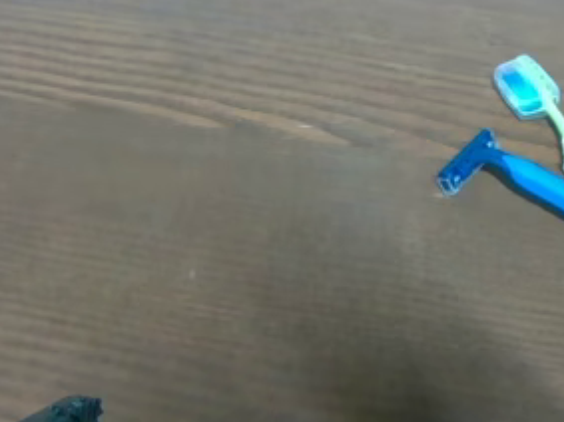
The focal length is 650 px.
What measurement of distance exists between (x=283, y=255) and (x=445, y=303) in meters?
0.07

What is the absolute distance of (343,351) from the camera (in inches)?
9.57

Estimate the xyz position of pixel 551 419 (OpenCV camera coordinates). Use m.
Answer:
(0.096, 0.075, 0.219)

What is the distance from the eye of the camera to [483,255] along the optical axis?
0.880 ft

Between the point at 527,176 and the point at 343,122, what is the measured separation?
0.318ft

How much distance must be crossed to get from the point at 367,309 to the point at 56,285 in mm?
122

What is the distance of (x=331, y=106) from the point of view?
0.34 metres

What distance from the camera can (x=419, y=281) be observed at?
0.26m

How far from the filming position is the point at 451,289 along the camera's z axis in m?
0.26

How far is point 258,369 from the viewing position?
0.24 metres

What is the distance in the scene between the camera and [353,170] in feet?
1.00

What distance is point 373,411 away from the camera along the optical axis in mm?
227

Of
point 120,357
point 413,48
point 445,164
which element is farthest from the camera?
point 413,48

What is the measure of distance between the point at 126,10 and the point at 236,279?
0.679ft

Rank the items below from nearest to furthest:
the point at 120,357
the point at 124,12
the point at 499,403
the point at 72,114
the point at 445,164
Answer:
the point at 499,403 < the point at 120,357 < the point at 445,164 < the point at 72,114 < the point at 124,12

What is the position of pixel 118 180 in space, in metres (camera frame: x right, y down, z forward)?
(-0.071, -0.014, 0.308)

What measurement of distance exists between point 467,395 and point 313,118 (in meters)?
0.16

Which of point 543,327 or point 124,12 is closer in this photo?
point 543,327

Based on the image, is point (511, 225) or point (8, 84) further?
point (8, 84)

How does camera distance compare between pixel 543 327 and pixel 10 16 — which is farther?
pixel 10 16

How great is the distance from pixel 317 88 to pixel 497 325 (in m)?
0.16

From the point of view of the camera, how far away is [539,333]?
24.2 centimetres

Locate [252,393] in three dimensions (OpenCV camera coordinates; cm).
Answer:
(-0.9, 6.5, 23.5)
